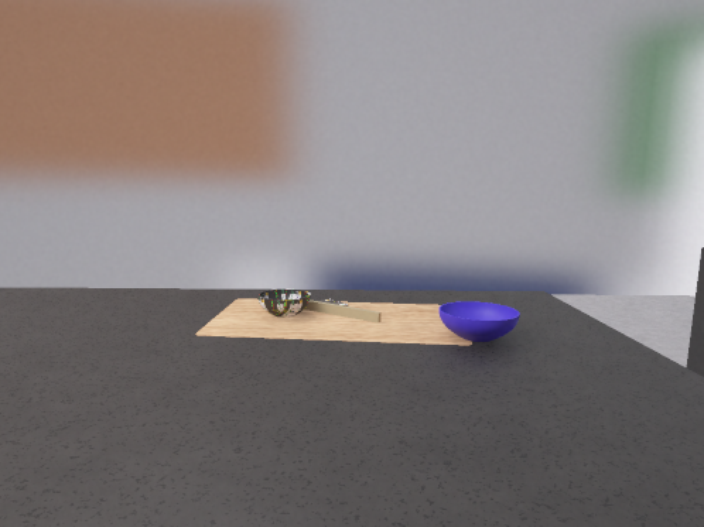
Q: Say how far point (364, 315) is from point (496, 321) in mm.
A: 276
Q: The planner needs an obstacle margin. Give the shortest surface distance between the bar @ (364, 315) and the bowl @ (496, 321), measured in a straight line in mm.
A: 123
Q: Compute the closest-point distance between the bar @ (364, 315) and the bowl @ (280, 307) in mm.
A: 12
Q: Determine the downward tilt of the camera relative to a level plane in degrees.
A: 9
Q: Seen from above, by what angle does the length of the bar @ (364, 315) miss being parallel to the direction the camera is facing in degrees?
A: 57
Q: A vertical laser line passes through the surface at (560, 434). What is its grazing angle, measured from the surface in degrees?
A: 90
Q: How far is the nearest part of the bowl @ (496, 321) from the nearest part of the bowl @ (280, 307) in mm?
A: 261
